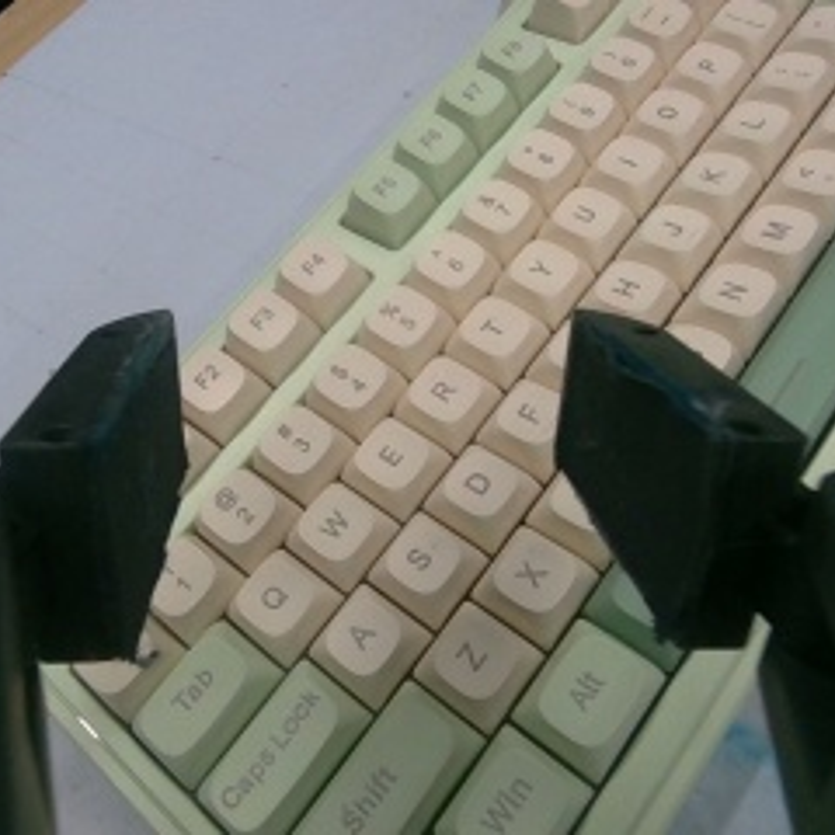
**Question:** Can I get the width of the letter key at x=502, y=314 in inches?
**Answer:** I'd put it at 0.6 inches.

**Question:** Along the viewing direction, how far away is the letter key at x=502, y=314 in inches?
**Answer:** About 6.7 inches.

